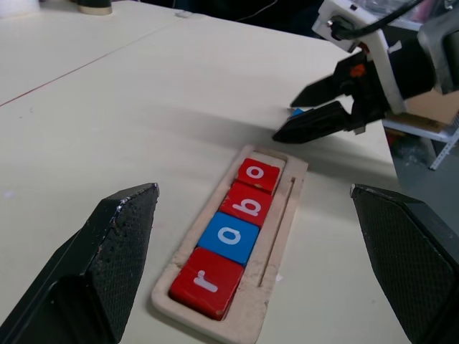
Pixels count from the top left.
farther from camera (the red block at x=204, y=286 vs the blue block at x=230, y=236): The blue block
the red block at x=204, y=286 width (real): 3.1 centimeters
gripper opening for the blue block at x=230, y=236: 3.0 centimeters
